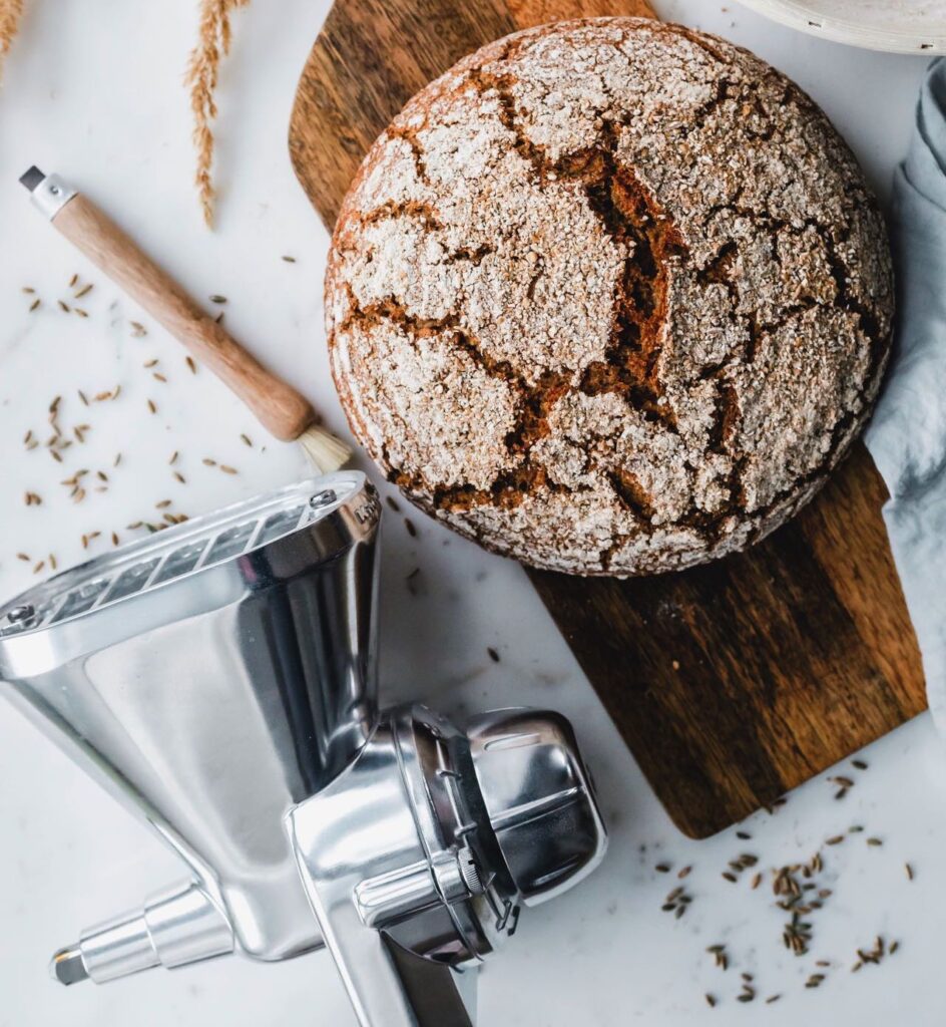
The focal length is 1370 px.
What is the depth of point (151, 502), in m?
0.622
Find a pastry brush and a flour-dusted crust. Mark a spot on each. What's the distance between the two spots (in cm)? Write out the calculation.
Pastry brush: at (185, 321), depth ≈ 59.6 cm
Flour-dusted crust: at (608, 298), depth ≈ 49.5 cm
Offset in the image plane ≈ 17.4 cm
Depth offset = 59.6 - 49.5 = 10.1 cm
Total distance = sqrt(offset in the image plane^2 + depth offset^2) = sqrt(17.4^2 + 10.1^2) = 20.1 cm
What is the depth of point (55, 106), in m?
0.611
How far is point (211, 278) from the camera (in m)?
0.612
